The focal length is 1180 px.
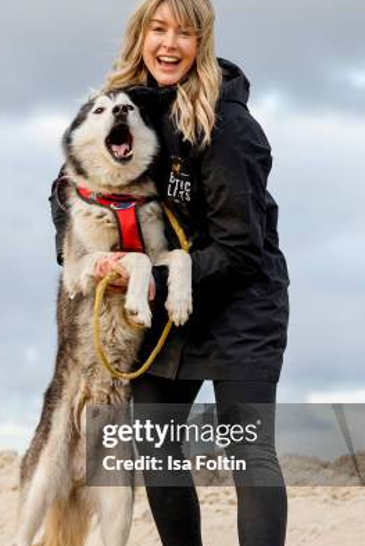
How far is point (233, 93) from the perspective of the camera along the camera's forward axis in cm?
505

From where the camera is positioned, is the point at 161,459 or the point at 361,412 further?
the point at 361,412

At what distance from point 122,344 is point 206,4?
154 cm

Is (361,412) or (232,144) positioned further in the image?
(361,412)

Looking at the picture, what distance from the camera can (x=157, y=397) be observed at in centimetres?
521

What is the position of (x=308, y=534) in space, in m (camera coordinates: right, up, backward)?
(0.87, -1.80, -8.08)

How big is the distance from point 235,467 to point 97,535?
386cm

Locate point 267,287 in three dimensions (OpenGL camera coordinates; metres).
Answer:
(0.36, -0.06, -5.05)

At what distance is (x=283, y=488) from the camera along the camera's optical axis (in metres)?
4.92

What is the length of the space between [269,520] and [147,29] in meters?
2.16

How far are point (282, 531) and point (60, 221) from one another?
6.20 ft

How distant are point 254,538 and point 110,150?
1.85 metres

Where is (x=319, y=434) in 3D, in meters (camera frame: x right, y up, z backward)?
(0.86, -1.01, -7.38)

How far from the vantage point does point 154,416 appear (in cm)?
523

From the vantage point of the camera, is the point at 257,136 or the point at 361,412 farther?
the point at 361,412

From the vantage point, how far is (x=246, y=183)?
16.0 feet

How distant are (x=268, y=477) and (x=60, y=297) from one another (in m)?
1.43

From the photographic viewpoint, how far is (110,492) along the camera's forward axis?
17.4 ft

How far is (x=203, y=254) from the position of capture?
500cm

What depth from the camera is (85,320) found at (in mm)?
5392

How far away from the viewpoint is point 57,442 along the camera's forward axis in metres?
5.35
